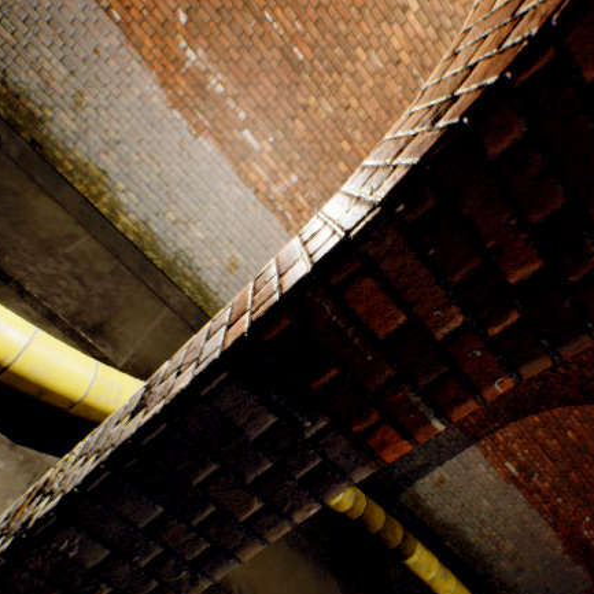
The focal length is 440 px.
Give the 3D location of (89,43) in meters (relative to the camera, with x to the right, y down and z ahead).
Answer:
(-2.26, -2.77, 5.19)

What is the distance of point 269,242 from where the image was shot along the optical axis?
19.3 ft

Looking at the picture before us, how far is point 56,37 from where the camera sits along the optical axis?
5169 mm

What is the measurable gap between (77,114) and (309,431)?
5.61 m

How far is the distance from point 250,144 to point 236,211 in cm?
82

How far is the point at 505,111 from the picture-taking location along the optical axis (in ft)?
2.54

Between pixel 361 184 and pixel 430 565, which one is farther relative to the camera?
pixel 430 565

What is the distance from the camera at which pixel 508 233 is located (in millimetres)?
849

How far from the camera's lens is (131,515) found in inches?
41.0

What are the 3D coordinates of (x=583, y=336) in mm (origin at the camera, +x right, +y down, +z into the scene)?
(625, 88, 919)

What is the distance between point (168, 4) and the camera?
5.09 meters

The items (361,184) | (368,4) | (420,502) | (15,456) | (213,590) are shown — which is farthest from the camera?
(420,502)

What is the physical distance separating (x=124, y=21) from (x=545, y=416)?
7804 millimetres

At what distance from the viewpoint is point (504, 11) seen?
1029 millimetres

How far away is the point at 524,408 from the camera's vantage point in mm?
6716

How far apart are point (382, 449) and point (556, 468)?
792 cm

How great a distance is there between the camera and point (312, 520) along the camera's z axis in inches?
218

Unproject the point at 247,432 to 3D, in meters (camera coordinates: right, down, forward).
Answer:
(-0.11, 0.31, 0.99)

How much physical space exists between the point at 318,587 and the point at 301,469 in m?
4.78

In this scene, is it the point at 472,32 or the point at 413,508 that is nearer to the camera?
the point at 472,32

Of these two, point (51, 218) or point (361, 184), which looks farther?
point (51, 218)

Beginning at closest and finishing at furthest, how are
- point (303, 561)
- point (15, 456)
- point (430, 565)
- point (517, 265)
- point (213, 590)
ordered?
point (517, 265) → point (15, 456) → point (213, 590) → point (303, 561) → point (430, 565)

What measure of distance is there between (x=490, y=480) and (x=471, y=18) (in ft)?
25.3
